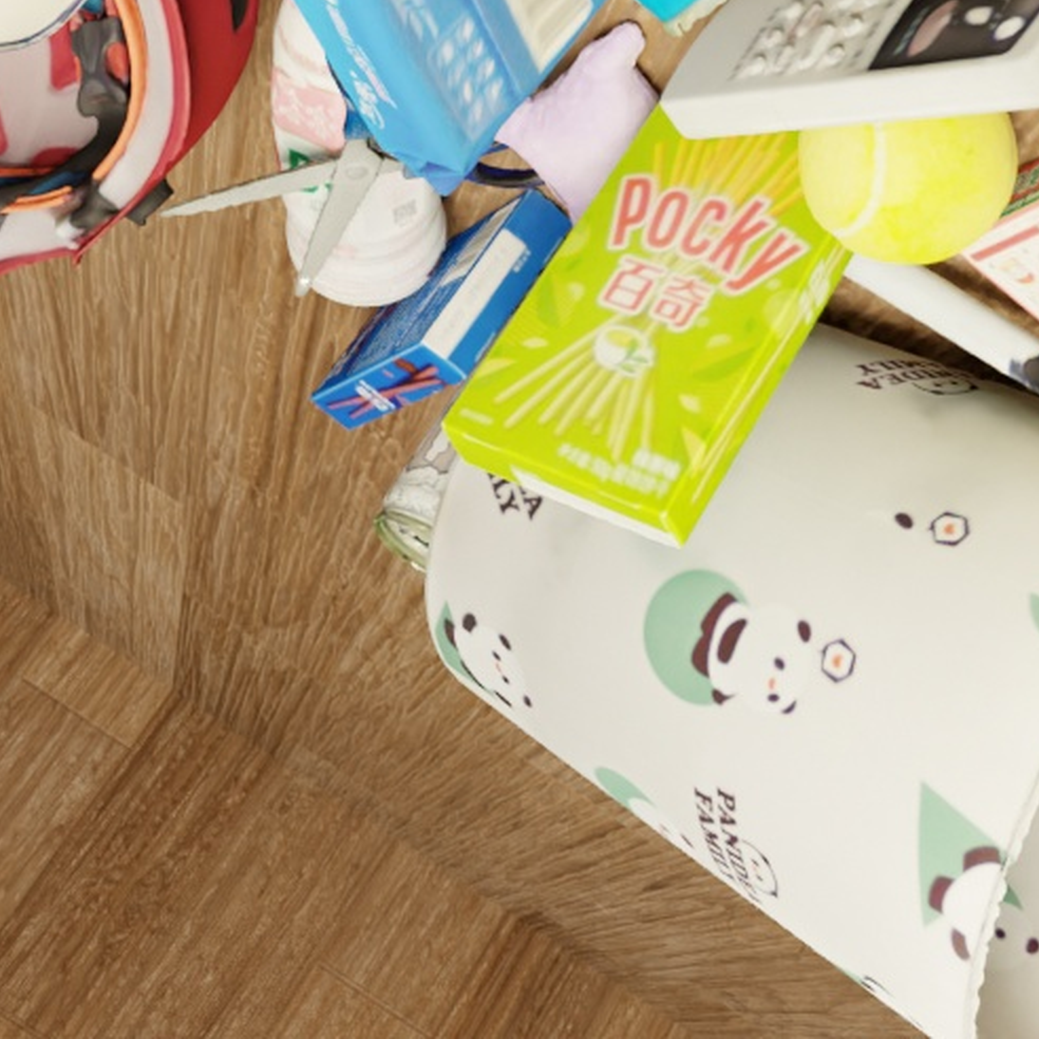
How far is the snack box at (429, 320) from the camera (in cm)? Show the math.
Opposite edges: (541, 192), (344, 428)
Real size ≈ 13.4 cm
Apparent size = √((541 − 344)² + (428 − 192)²) = 307 px
Focal length ≈ 1940 px
Distance = focal length × real size ÷ apparent size = 1940 × 13.4 ÷ 307 = 84.7 cm
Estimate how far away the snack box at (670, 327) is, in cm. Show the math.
Opposite edges: (793, 134), (572, 507)
Real size ≈ 13.9 cm
Apparent size = √((793 − 572)² + (507 − 134)²) = 434 px
Distance = focal length × real size ÷ apparent size = 1940 × 13.9 ÷ 434 = 62.1 cm
